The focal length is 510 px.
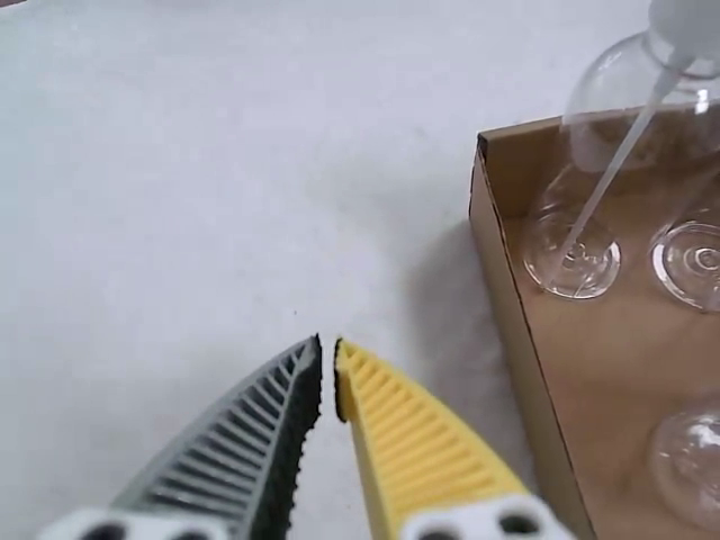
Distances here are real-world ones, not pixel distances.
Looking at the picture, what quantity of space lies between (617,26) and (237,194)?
7.24 inches

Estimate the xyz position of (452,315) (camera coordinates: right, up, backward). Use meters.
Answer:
(0.037, -0.018, -0.183)

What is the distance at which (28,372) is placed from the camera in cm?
18.6

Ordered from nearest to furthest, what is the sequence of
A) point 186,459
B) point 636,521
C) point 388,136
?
point 186,459 → point 636,521 → point 388,136

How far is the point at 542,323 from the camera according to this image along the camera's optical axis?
7.10 inches

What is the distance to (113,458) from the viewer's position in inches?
6.77

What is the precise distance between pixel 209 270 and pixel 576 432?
5.52 inches

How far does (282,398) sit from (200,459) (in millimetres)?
21

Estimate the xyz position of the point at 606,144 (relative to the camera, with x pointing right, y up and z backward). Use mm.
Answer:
(67, 31, -133)

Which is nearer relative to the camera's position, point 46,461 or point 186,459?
point 186,459

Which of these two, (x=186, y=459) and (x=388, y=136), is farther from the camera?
(x=388, y=136)

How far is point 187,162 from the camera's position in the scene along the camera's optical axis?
0.217 m

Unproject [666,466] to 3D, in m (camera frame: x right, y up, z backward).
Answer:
(0.099, -0.063, -0.160)

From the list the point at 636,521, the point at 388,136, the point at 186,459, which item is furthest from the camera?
the point at 388,136

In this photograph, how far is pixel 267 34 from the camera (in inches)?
9.54

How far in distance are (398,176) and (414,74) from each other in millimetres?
53

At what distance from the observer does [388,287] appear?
0.189 m

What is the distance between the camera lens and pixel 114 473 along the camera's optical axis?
6.70 inches

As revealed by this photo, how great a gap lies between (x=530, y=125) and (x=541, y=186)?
0.095ft

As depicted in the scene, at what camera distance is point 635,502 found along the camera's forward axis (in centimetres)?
15.7

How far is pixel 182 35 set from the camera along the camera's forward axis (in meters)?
0.246

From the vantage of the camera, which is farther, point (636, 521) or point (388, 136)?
point (388, 136)

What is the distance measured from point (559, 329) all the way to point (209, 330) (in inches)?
4.90
